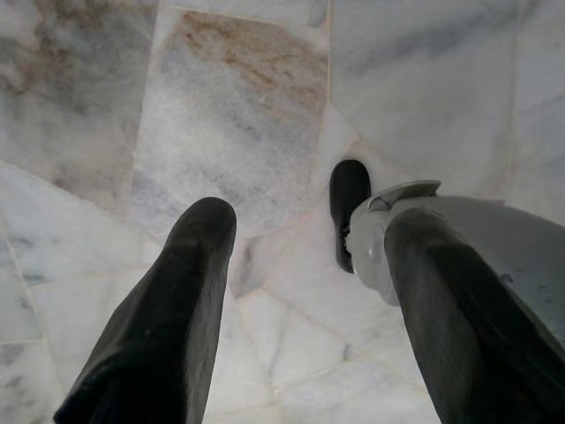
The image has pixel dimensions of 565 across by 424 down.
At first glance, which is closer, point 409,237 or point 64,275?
point 409,237

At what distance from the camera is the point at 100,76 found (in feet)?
2.068

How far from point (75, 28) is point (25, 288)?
0.491 meters

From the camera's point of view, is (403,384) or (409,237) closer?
(409,237)

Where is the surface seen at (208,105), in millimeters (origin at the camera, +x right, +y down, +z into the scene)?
(-130, -187, 626)

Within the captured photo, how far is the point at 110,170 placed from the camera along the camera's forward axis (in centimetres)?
65.2

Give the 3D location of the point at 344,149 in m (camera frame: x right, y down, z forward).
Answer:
(0.107, -0.110, 0.625)

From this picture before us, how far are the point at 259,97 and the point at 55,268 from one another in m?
0.500

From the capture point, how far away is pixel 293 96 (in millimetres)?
617

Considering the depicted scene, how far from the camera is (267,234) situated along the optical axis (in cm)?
65.3

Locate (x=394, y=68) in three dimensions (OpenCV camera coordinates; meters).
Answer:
(0.188, -0.245, 0.606)

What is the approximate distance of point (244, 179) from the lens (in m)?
0.640

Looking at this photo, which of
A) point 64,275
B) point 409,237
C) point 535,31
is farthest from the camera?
point 64,275

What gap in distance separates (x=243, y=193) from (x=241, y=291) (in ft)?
0.606

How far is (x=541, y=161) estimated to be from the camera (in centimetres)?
62.2

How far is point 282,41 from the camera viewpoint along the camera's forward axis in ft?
1.991

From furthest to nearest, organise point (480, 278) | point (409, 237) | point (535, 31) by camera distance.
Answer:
point (535, 31) → point (409, 237) → point (480, 278)

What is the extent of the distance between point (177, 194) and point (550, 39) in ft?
2.267

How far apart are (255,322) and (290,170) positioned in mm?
293

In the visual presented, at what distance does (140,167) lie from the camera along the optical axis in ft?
2.126

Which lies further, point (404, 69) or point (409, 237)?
point (404, 69)

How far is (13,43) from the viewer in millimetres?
629

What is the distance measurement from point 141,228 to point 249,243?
201 mm
